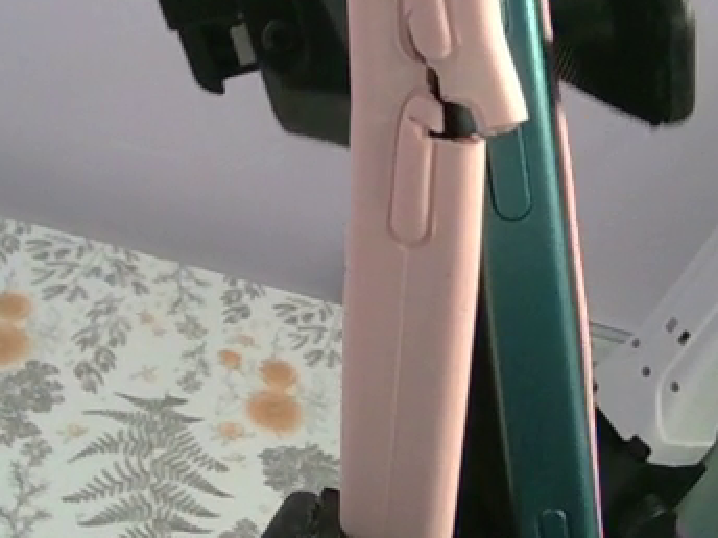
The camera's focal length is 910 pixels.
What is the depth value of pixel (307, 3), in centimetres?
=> 15.0 cm
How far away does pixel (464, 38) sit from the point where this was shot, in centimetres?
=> 6.9 cm
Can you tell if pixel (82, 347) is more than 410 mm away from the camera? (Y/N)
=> Y
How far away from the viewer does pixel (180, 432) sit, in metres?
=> 0.612 m
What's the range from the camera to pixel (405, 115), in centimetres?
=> 7.1 cm
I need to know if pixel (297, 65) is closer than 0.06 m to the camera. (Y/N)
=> N
